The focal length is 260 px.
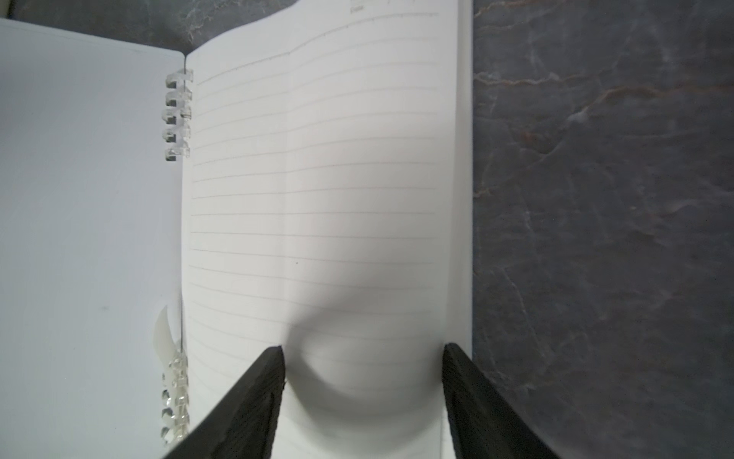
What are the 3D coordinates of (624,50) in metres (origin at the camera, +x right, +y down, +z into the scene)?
(0.090, -0.055, 0.087)

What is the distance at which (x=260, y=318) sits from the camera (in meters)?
0.116

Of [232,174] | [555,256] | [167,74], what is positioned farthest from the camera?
[167,74]

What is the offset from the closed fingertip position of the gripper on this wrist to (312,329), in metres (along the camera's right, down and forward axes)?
(-0.021, -0.009, 0.012)

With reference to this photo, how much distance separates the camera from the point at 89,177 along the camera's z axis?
13.8cm

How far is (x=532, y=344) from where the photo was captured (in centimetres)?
9.5

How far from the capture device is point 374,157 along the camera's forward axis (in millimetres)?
97

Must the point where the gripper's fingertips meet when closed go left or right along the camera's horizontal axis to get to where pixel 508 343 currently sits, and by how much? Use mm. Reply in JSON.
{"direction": "right", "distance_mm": 55}

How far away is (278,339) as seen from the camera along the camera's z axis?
0.371 ft

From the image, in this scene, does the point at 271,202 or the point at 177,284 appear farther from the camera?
the point at 177,284

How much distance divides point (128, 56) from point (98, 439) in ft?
0.665

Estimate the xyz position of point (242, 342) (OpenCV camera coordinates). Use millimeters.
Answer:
(-57, 53, 122)

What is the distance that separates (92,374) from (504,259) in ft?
0.723

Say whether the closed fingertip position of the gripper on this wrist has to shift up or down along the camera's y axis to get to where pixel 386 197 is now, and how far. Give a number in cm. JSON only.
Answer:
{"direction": "up", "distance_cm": 6.0}

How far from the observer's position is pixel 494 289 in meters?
0.099

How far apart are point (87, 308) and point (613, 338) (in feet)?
0.788

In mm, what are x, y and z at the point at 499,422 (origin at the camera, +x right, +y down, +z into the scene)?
(33, 45, 62)

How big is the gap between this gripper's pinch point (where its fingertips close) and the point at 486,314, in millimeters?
51

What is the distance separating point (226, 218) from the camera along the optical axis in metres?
0.126

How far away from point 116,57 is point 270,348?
170 mm

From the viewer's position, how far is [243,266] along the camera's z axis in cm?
12.0

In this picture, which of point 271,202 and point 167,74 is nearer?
point 271,202

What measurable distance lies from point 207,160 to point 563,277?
6.52 inches

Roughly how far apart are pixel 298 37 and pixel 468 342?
0.452ft

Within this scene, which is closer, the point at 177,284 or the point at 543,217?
the point at 543,217

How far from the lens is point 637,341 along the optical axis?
8.5 cm

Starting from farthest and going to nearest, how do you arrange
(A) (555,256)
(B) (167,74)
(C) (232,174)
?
(B) (167,74)
(C) (232,174)
(A) (555,256)
